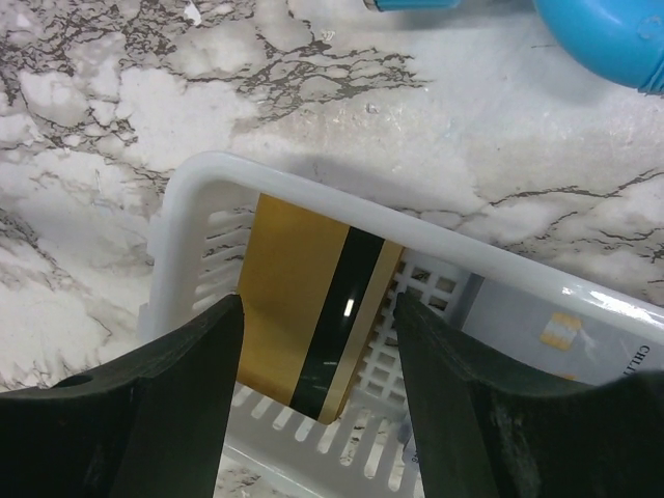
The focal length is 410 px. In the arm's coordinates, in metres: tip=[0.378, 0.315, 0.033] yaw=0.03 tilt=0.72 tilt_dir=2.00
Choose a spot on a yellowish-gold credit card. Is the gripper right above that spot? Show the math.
Yellowish-gold credit card: at (296, 301)
Where the gripper would land: (319, 303)
Error right in the picture ≈ -0.009 m
Error up in the picture ≈ 0.000 m
Picture right, in the arm's axes = (cos(yaw), sin(yaw)) = (cos(0.03), sin(0.03)) = (1.000, 0.030)
Picture up, in the arm's axes = (-sin(yaw), cos(yaw)) = (-0.030, 1.000)
Move = error right * picture right + error up * picture up = -0.009 * (1.000, 0.030) + 0.000 * (-0.030, 1.000) = (-0.009, 0.000) m
Target = tip + move = (0.378, 0.315) + (-0.009, 0.000) = (0.369, 0.315) m
Distance to move = sqrt((-0.009)^2 + 0.000^2) = 0.009 m
Lined up (within 0.02 m)? 0.009 < 0.02, so yes
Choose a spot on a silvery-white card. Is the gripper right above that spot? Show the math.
Silvery-white card: at (550, 322)
Where the gripper would land: (319, 303)
Error right in the picture ≈ 0.076 m
Error up in the picture ≈ 0.002 m
Picture right, in the arm's axes = (cos(yaw), sin(yaw)) = (cos(0.03), sin(0.03)) = (1.000, 0.030)
Picture up, in the arm's axes = (-sin(yaw), cos(yaw)) = (-0.030, 1.000)
Move = error right * picture right + error up * picture up = 0.076 * (1.000, 0.030) + 0.002 * (-0.030, 1.000) = (0.076, 0.004) m
Target = tip + move = (0.378, 0.315) + (0.076, 0.004) = (0.454, 0.319) m
Distance to move = sqrt(0.076^2 + 0.004^2) = 0.076 m
Lined up (within 0.02 m)? 0.076 >= 0.02, so no
